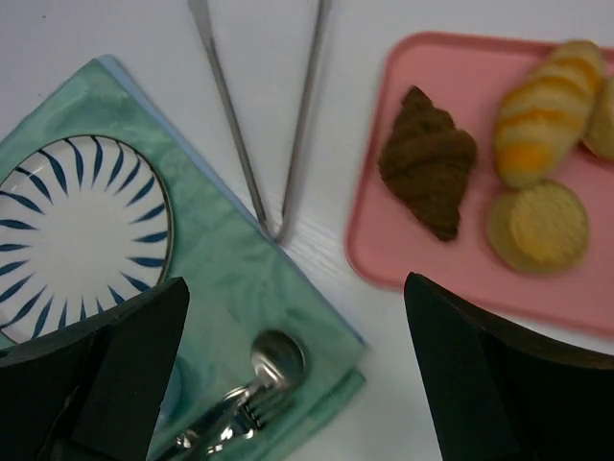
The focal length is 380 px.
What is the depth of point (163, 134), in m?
0.350
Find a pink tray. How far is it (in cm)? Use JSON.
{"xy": [465, 72], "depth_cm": 31.7}
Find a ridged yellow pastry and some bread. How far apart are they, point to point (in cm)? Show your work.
Ridged yellow pastry: pixel (542, 117), depth ≈ 24.4 cm
Bread: pixel (538, 225), depth ≈ 25.1 cm
Difference in the image plane ≈ 7.0 cm
Depth difference = 25.1 - 24.4 = 0.7 cm
Distance = √(difference in the image plane² + depth difference²) = √(7.0² + 0.7²) = 7.0 cm
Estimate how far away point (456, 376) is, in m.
0.097
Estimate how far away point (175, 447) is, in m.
0.296
